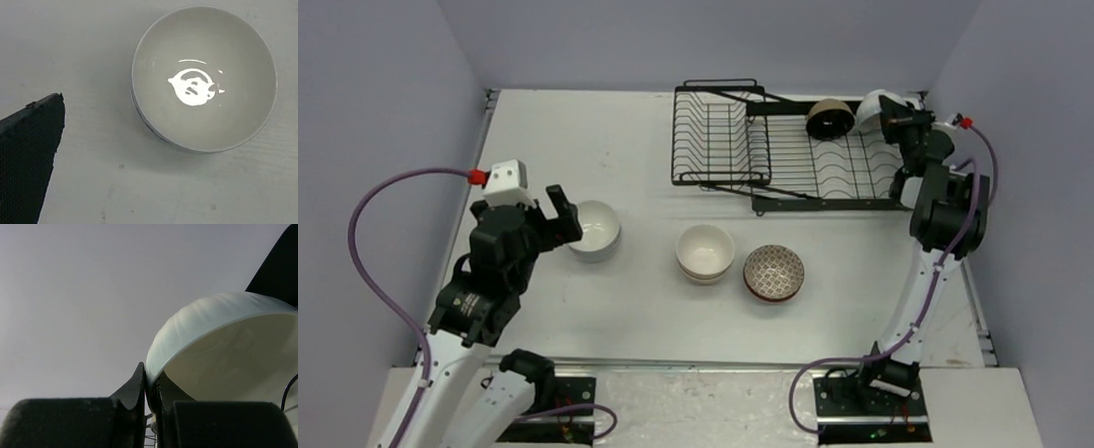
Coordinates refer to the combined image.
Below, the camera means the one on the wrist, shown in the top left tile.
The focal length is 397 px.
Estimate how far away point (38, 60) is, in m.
0.38
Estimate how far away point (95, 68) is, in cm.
38.4
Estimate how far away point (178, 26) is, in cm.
32.5
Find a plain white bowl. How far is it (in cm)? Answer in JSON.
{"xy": [205, 78], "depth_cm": 36.6}
